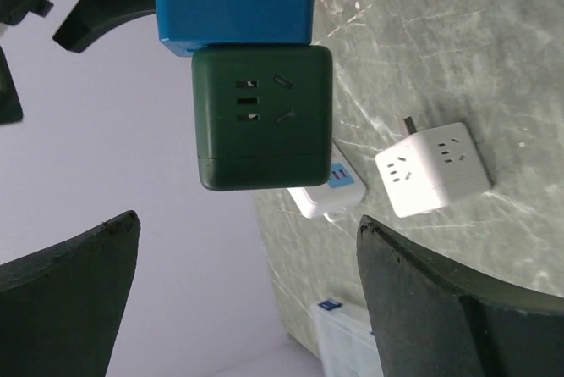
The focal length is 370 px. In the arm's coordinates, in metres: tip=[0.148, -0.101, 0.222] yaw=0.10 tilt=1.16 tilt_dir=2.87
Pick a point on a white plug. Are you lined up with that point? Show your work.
White plug: pixel (431, 170)
Where the gripper would land if lowered vertically: (562, 134)
Error right in the image ≈ -0.045 m
Error up in the image ≈ -0.037 m
Image right, in the arm's axes = (cos(yaw), sin(yaw)) = (cos(0.10), sin(0.10)) = (0.995, 0.100)
Image up, in the arm's axes = (-sin(yaw), cos(yaw)) = (-0.100, 0.995)
Move = error right × image right + error up × image up = -0.045 × (0.995, 0.100) + (-0.037) × (-0.100, 0.995) = (-0.041, -0.041) m
Goal = tip + move = (0.148, -0.101) + (-0.041, -0.041) = (0.107, -0.142) m
Length of the move = √((-0.041)² + (-0.041)²) = 0.058 m
Lined up (within 0.02 m)? 0.058 ≥ 0.02, so no
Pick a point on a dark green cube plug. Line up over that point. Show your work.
Dark green cube plug: pixel (262, 84)
Where the gripper would land if lowered vertically: (562, 134)
Error right in the image ≈ -0.018 m
Error up in the image ≈ 0.050 m
Image right, in the arm's axes = (cos(yaw), sin(yaw)) = (cos(0.10), sin(0.10)) = (0.995, 0.100)
Image up, in the arm's axes = (-sin(yaw), cos(yaw)) = (-0.100, 0.995)
Move = error right × image right + error up × image up = -0.018 × (0.995, 0.100) + 0.050 × (-0.100, 0.995) = (-0.023, 0.048) m
Goal = tip + move = (0.148, -0.101) + (-0.023, 0.048) = (0.125, -0.053) m
Length of the move = √((-0.023)² + 0.048²) = 0.053 m
Lined up already (within 0.02 m)? 0.053 ≥ 0.02, so no
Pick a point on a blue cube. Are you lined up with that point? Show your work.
Blue cube: pixel (217, 8)
Where the gripper would land if lowered vertically: (562, 134)
Error right in the image ≈ -0.031 m
Error up in the image ≈ 0.076 m
Image right, in the arm's axes = (cos(yaw), sin(yaw)) = (cos(0.10), sin(0.10)) = (0.995, 0.100)
Image up, in the arm's axes = (-sin(yaw), cos(yaw)) = (-0.100, 0.995)
Move = error right × image right + error up × image up = -0.031 × (0.995, 0.100) + 0.076 × (-0.100, 0.995) = (-0.038, 0.073) m
Goal = tip + move = (0.148, -0.101) + (-0.038, 0.073) = (0.110, -0.028) m
Length of the move = √((-0.038)² + 0.073²) = 0.082 m
Lined up (within 0.02 m)? 0.082 ≥ 0.02, so no
